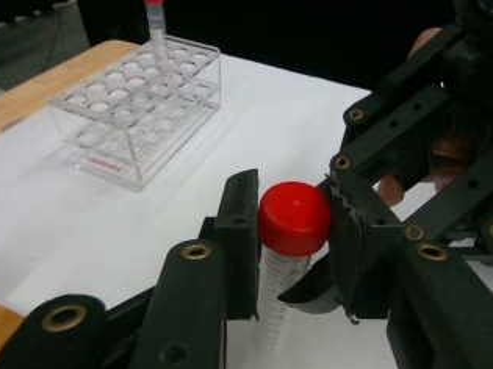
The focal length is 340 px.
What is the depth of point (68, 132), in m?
0.361
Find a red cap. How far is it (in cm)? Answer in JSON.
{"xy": [295, 213], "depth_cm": 10.2}
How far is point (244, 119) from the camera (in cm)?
39.6
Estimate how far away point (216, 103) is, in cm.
40.5
